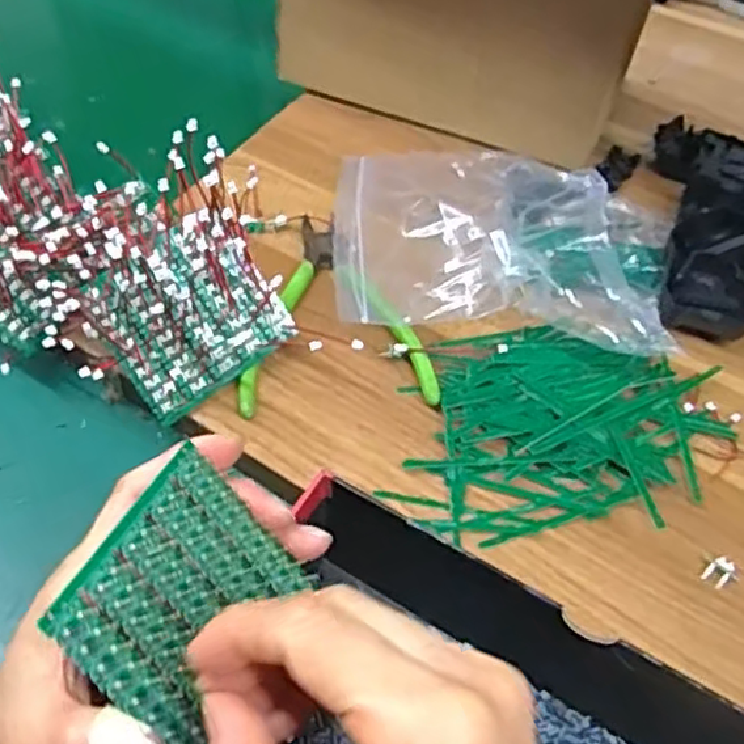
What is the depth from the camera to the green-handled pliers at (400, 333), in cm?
46.9
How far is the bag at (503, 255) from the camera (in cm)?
47.7
